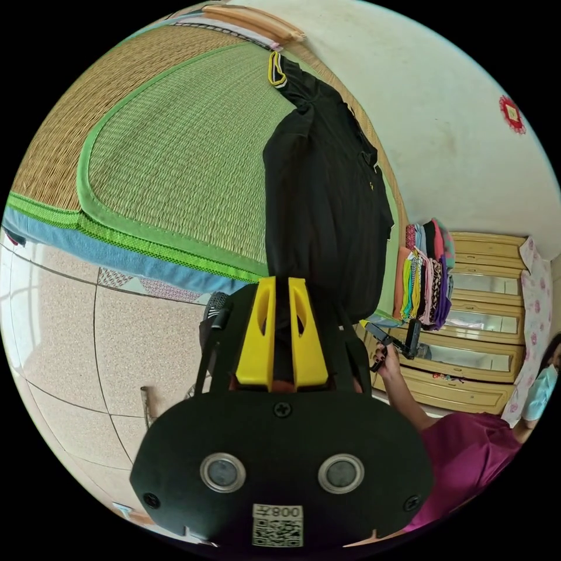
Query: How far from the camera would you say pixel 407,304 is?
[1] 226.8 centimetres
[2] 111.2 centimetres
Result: 2
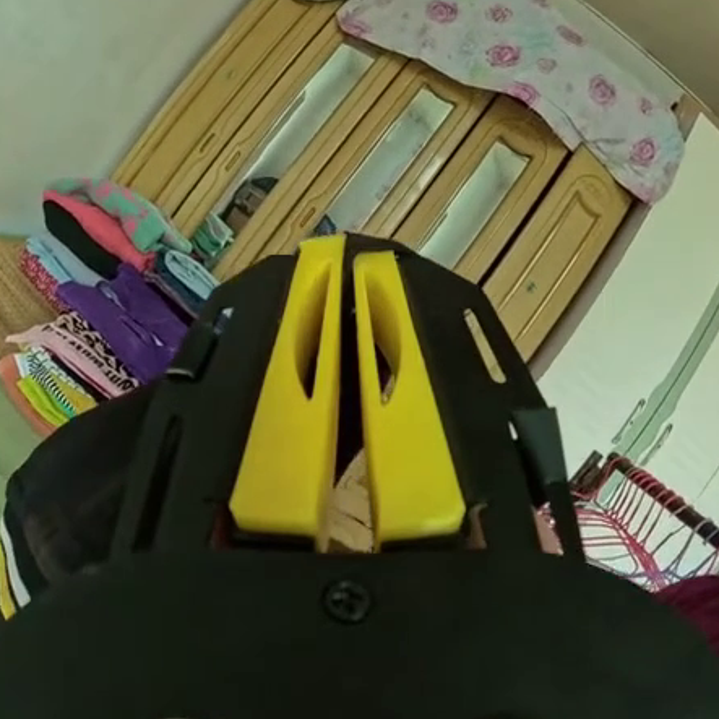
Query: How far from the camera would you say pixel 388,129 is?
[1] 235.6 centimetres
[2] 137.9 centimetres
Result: 1
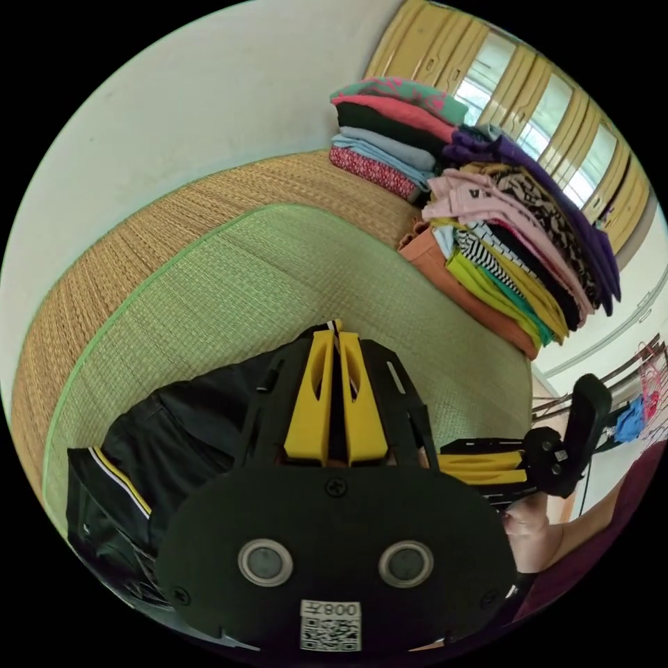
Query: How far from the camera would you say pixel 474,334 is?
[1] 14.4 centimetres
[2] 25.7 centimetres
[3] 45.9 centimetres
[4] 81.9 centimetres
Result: 3
